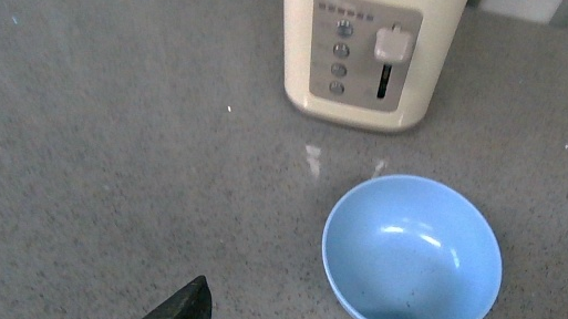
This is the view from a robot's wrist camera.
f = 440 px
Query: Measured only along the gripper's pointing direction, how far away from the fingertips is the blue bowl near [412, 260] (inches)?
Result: Roughly 9 inches.
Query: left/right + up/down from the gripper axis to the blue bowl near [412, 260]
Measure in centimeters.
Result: It's 5 centimeters to the right and 17 centimeters down in the gripper's frame.
